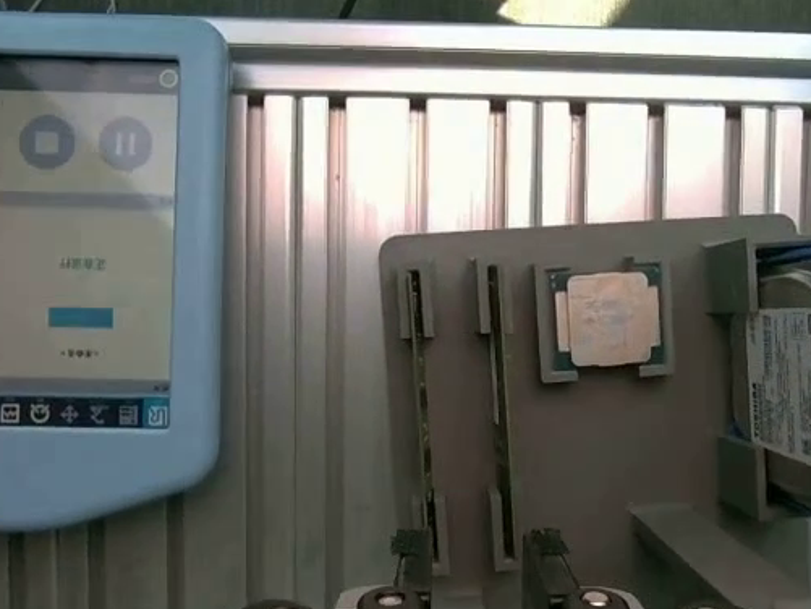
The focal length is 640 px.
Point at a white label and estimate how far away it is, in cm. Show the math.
Position in the image: (797, 349)
Edge pixels: (799, 308), (804, 462)
Apparent size = sqrt((804 - 799)^2 + (462 - 308)^2) = 154 px
Actual size: about 6.1 cm
Distance from the camera = focal length * actual size / apparent size = 640 * 6.1 / 154 = 25.4 cm
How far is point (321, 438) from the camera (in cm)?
31.6
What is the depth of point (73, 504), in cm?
27.1
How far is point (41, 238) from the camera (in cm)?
27.9
